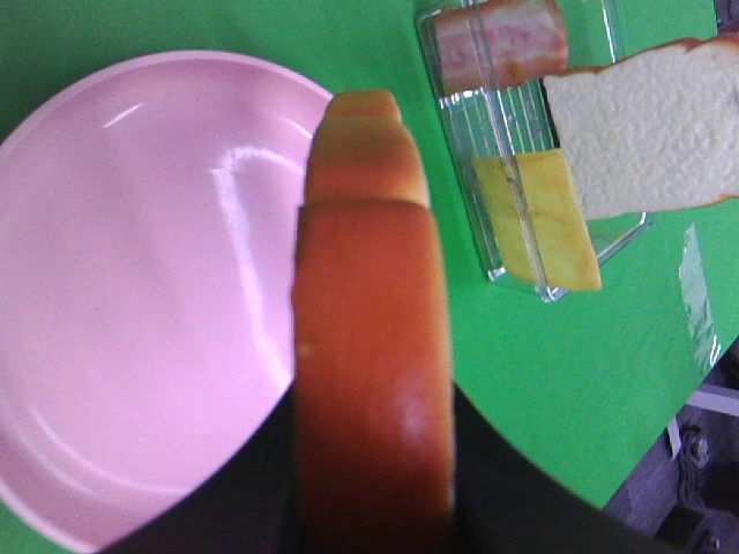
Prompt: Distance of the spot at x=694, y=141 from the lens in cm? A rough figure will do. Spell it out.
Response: thirty-five centimetres

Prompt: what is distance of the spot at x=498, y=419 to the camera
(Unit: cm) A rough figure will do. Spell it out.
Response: thirty-nine centimetres

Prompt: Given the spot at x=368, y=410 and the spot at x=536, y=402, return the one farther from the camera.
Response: the spot at x=536, y=402

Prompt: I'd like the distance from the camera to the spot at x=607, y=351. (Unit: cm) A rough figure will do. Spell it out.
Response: forty-seven centimetres

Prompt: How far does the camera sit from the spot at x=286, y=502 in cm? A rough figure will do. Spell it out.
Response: seven centimetres

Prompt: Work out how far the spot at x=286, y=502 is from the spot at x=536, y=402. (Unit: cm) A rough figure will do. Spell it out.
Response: thirty-eight centimetres

